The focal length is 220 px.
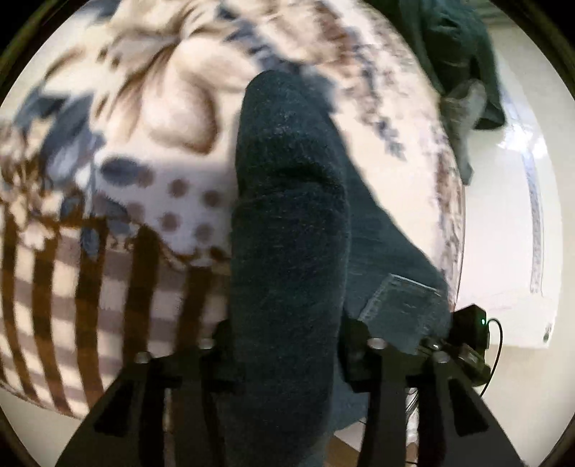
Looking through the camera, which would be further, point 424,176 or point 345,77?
point 424,176

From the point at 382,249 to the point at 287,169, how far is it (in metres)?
0.138

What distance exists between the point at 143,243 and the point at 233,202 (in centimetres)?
5.3

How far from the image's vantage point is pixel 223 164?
0.110 meters

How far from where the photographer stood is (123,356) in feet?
0.260

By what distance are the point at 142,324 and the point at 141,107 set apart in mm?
114

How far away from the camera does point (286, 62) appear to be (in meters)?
0.129

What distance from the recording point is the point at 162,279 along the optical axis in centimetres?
9.5

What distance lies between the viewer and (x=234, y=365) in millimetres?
73

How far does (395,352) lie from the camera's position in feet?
0.230

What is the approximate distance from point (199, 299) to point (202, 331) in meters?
0.019

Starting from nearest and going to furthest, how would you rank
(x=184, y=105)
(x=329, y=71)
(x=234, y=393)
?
(x=234, y=393)
(x=184, y=105)
(x=329, y=71)

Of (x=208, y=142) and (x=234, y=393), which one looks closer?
(x=234, y=393)

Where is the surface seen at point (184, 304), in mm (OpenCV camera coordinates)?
(-57, 34, 102)

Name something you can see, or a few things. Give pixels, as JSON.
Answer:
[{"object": "back pocket", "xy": [402, 305]}, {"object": "white floor", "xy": [503, 252]}, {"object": "dark green garment", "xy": [456, 47]}]

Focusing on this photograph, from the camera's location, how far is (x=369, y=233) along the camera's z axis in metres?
0.185

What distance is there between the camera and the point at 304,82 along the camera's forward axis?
0.140 metres

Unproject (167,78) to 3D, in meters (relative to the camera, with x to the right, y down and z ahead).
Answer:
(-0.070, -0.091, 0.082)
